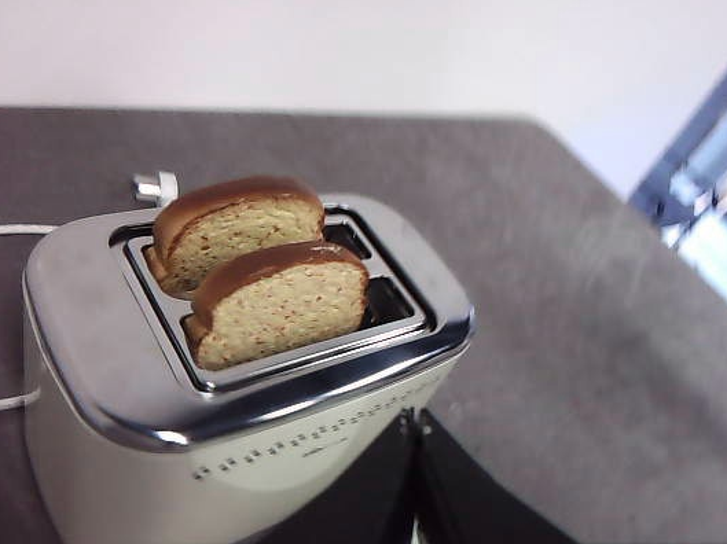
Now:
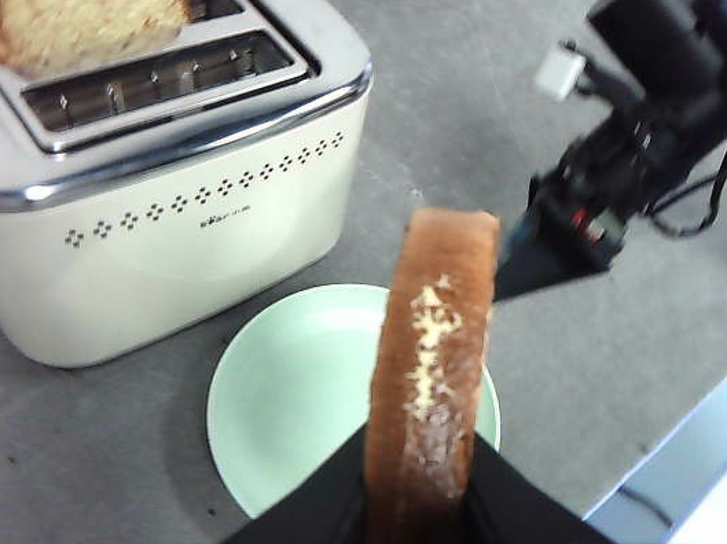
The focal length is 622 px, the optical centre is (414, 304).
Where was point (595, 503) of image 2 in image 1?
out of view
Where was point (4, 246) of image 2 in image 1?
[129, 475]
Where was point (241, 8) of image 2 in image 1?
[369, 254]
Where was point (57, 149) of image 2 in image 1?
[208, 388]
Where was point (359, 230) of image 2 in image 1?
hidden
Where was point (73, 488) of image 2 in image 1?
out of view
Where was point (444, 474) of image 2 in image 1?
moved
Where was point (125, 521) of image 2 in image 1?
out of view
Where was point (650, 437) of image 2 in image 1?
out of view
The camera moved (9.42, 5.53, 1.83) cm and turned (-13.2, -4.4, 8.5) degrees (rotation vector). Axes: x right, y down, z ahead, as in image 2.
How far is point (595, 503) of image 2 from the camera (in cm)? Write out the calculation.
In image 1: out of view, so can't triangulate
Depth by eye ≈ 46.3 cm
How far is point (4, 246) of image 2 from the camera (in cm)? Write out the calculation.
In image 1: (129, 475)
Lens distortion: small
With the camera's turn undone = (129, 475) rotated by (13.2, 4.4, -8.5) degrees = (211, 359)
Parallax in x = 211 − 4 = 207 px
Pixels from centre = 211 − 414 = -203 px
Depth = (focal length × move right − pixels from centre × move ahead) / parallax = (622 × 9.42 − (-203) × 1.83) / 207 = (5859.24 − (-371.49)) / 207 = 6230.73 / 207 = 30.1 cm
